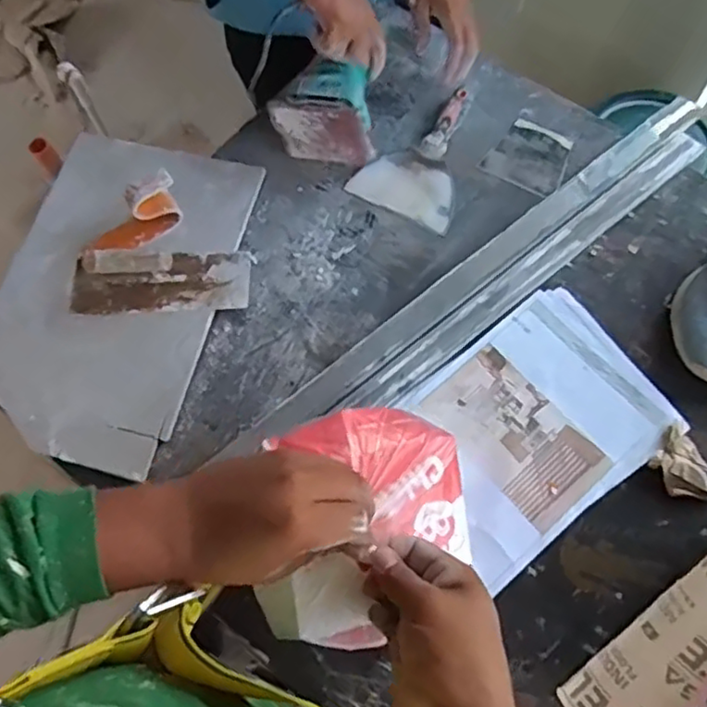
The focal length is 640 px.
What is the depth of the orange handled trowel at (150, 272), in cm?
77.3
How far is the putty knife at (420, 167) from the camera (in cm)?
86.1
